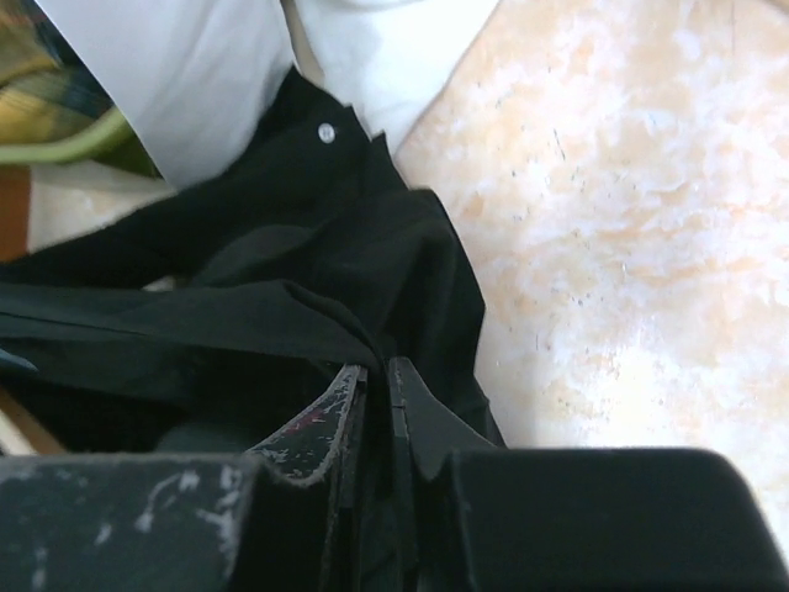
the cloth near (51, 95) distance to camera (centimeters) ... 31
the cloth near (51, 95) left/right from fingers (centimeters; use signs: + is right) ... -22
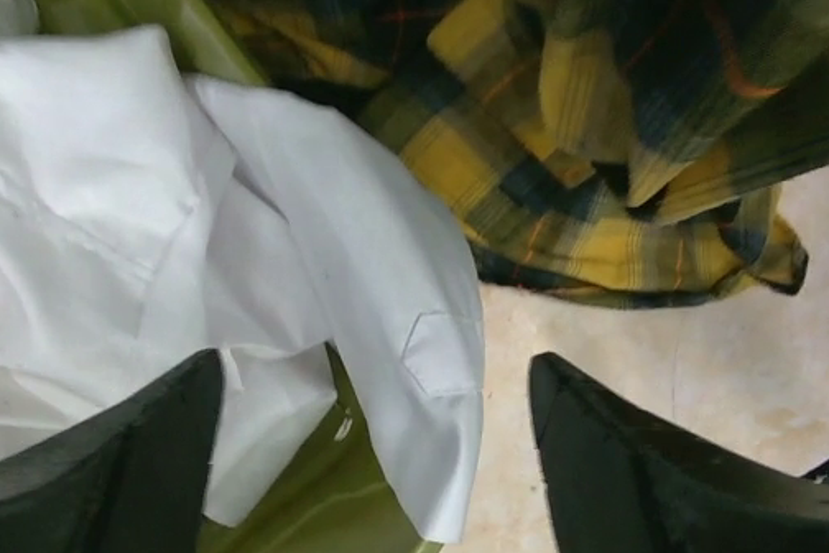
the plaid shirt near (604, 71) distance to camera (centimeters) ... 19
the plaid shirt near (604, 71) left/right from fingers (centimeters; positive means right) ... 7
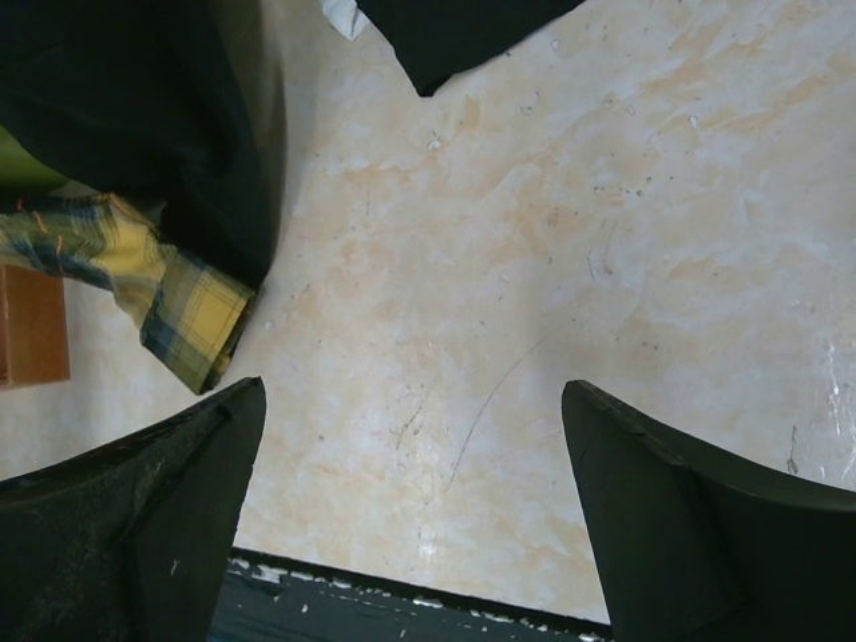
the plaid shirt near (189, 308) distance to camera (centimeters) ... 36
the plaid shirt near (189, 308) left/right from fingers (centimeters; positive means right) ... -16
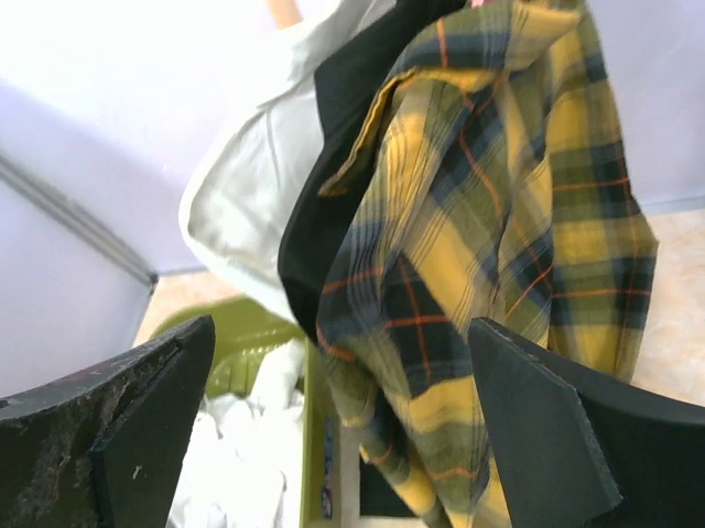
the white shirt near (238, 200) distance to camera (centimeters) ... 34
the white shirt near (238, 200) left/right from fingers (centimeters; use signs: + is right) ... -9
